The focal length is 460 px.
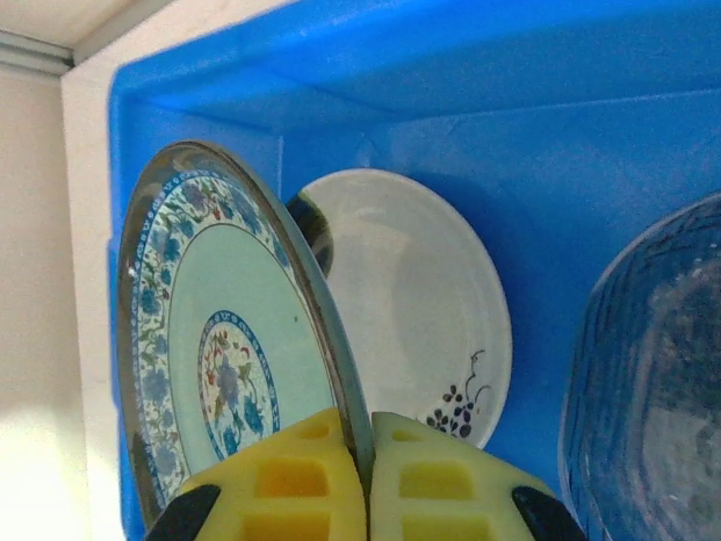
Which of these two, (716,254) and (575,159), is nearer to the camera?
(716,254)

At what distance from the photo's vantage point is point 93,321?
0.518 meters

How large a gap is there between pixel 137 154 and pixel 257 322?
0.131 m

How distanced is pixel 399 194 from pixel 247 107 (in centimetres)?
7.8

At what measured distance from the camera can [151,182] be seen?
0.145m

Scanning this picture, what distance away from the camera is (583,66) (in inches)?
4.90

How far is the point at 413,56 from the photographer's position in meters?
0.127

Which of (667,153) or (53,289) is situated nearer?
(667,153)

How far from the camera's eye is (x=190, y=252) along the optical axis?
152 mm

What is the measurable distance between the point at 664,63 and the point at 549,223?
0.066m

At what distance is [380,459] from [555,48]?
105 millimetres

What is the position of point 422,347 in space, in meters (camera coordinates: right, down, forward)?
(0.028, 0.035, 0.209)

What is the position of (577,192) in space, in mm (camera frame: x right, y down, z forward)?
(79, -28, 164)

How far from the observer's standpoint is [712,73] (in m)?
0.123

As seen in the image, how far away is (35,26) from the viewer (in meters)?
0.479

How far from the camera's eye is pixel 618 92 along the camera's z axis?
0.475 ft

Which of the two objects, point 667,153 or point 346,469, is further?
point 667,153
